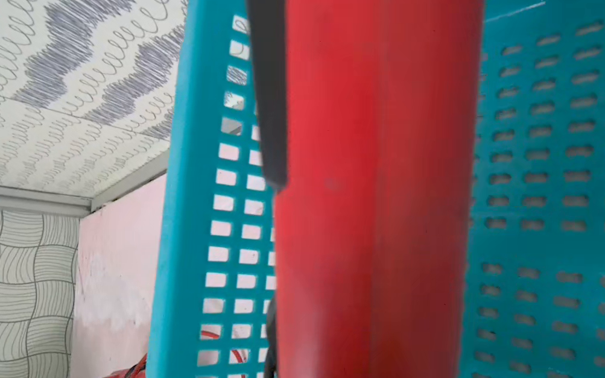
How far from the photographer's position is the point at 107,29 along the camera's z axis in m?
0.31

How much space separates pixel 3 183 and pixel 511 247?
78.6 centimetres

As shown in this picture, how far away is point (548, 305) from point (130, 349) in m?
0.48

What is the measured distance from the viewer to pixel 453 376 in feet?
0.22

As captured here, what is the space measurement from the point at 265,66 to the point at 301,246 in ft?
0.09

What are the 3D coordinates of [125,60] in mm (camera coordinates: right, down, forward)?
(-135, -90, 348)

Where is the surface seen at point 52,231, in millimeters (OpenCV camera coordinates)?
(-439, 76, 771)

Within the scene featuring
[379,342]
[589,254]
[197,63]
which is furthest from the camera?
[197,63]

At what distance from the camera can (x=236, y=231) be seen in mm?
196

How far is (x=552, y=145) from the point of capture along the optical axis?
158 millimetres

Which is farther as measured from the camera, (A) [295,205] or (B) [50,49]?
(B) [50,49]

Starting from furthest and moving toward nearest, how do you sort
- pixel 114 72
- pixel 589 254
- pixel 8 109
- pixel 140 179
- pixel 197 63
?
pixel 140 179 > pixel 8 109 > pixel 114 72 > pixel 197 63 > pixel 589 254

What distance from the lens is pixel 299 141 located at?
0.06m

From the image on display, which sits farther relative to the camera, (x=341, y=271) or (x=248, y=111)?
(x=248, y=111)

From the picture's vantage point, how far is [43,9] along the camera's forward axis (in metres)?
0.30

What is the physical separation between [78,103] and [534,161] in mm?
404

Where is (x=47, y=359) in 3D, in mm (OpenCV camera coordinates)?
(-435, 279, 719)

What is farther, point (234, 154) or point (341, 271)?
point (234, 154)

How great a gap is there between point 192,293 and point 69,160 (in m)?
0.48

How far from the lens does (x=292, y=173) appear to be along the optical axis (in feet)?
0.21

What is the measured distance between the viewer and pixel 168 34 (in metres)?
0.32

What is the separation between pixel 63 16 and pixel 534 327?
0.33 metres

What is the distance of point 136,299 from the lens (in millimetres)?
505
